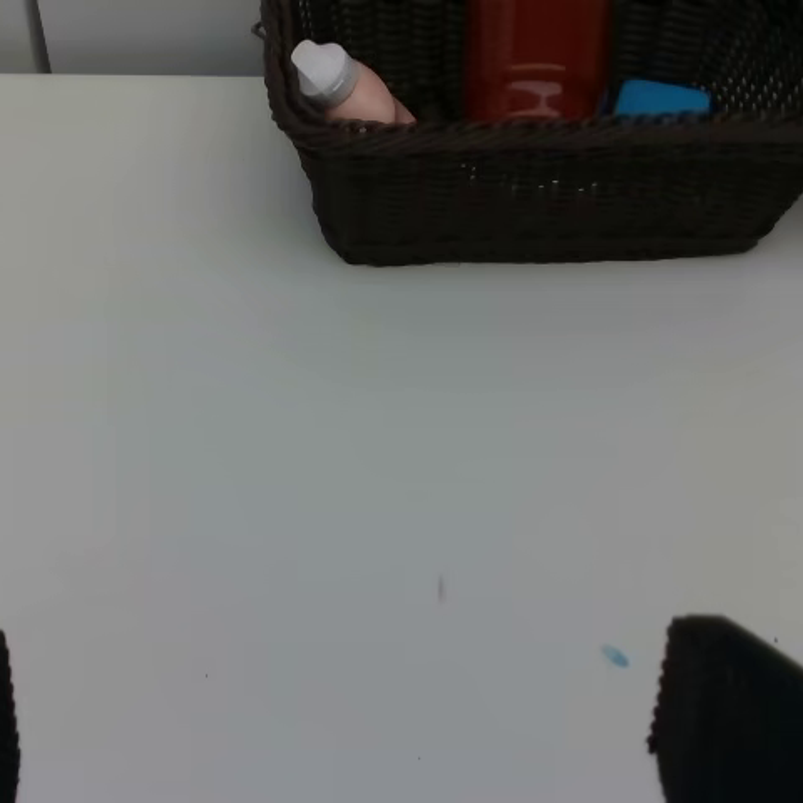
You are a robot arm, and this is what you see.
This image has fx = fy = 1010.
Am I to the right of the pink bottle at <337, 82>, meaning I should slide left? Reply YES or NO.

NO.

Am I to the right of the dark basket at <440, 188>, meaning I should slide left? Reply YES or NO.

NO.

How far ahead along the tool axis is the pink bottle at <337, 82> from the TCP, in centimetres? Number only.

40

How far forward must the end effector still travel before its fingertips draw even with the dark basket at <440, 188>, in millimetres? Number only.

389

